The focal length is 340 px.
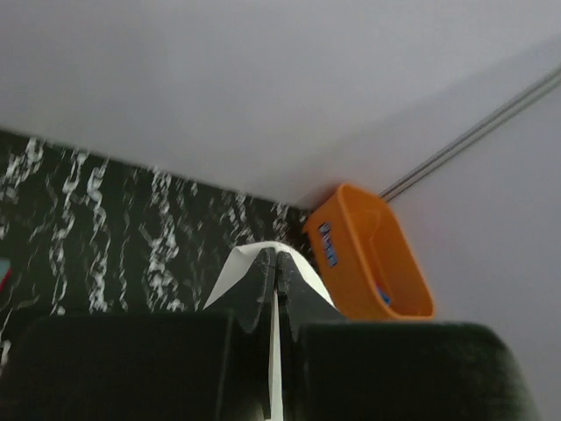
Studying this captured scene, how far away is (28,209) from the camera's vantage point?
55.5 centimetres

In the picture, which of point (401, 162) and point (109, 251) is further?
point (401, 162)

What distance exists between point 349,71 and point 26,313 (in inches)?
26.10

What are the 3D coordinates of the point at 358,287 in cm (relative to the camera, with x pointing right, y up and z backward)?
(17.5, -16.8, -78.3)

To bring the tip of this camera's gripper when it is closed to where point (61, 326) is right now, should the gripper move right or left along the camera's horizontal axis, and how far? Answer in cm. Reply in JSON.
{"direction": "left", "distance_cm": 1.9}

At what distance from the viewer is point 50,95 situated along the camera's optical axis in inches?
22.26

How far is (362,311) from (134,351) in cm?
80.1

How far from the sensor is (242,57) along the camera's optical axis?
0.58m

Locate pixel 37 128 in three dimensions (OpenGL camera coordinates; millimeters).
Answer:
(-447, 156, -617)

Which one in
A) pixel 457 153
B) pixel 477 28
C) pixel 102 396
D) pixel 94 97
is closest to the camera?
pixel 102 396

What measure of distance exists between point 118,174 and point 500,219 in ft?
2.90

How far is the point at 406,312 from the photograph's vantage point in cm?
94.7

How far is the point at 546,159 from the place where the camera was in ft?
2.55

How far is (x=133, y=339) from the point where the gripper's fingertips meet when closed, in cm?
11.8

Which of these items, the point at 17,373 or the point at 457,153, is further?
the point at 457,153

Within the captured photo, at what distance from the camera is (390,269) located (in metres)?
1.01

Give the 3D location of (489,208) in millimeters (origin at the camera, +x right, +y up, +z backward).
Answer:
(521, 14, -849)

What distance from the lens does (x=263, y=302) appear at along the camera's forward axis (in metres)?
0.09

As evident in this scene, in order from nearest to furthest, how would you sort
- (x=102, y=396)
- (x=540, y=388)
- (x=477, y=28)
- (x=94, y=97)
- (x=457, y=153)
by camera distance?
(x=102, y=396), (x=94, y=97), (x=477, y=28), (x=540, y=388), (x=457, y=153)

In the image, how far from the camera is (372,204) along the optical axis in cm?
105.3

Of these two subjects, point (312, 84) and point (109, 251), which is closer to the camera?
point (109, 251)

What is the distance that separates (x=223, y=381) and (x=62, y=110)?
2.299 ft

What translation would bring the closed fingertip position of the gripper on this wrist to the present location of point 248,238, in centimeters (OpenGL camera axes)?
(-8.0, -4.0, -69.0)

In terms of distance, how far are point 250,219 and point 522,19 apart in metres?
0.70

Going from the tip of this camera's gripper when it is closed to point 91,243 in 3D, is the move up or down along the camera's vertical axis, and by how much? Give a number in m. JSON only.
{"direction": "down", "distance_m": 0.032}

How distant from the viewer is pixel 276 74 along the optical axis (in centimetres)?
62.2

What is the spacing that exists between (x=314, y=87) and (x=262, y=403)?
659mm
